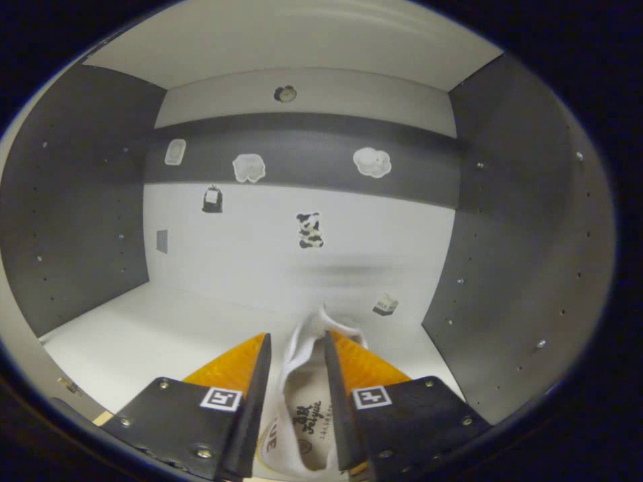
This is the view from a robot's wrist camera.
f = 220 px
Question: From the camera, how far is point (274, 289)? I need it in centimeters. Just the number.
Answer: 30.3

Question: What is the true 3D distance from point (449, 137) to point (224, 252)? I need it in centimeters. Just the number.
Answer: 39.5

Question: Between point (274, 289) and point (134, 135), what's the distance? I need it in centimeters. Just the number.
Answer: 37.7

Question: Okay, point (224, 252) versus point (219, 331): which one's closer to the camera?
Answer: point (219, 331)

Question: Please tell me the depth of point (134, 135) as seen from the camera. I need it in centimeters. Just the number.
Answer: 20.6

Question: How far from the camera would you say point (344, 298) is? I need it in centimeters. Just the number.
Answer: 30.2

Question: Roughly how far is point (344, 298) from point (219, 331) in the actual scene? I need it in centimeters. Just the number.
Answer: 18.6

